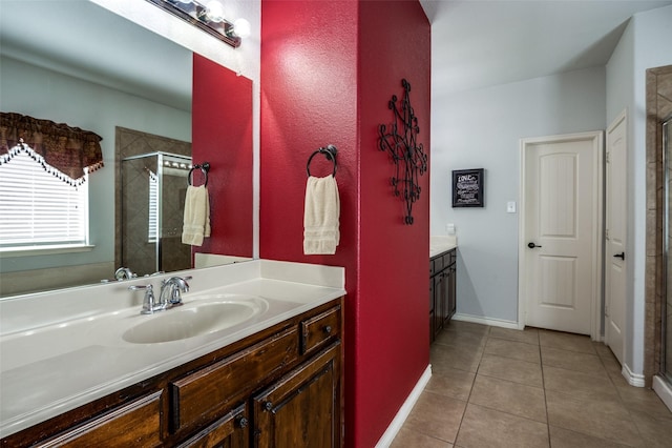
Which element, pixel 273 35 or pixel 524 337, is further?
pixel 524 337

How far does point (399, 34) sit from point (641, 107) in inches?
72.8

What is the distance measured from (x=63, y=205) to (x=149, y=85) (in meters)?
0.59

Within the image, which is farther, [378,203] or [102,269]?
[378,203]

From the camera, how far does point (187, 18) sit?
141cm

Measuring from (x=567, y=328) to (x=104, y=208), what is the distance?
4.07 m

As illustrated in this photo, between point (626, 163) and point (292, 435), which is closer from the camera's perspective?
point (292, 435)

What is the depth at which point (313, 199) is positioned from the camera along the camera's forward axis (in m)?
1.44

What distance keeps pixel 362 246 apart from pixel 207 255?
763mm

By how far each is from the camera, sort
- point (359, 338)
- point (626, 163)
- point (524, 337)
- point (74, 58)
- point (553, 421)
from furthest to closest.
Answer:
point (524, 337), point (626, 163), point (553, 421), point (359, 338), point (74, 58)

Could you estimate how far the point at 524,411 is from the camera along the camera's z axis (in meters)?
2.02

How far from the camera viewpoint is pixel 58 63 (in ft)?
3.44

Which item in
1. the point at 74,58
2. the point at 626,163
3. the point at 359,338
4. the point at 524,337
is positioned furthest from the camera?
the point at 524,337

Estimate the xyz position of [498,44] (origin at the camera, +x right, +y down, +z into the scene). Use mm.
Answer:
(1375, -1518, 2727)

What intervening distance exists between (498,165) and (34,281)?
12.3 ft

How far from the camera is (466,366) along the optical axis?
2.62 metres

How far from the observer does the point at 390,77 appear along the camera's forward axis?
5.79 feet

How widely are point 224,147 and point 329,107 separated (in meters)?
0.59

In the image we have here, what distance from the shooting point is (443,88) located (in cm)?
363

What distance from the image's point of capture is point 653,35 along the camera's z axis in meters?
2.26

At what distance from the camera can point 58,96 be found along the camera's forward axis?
1037 mm

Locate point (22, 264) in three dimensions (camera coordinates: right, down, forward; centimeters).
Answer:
(-94, 12, 97)

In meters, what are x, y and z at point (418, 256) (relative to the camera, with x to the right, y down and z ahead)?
(0.57, 0.22, 2.21)
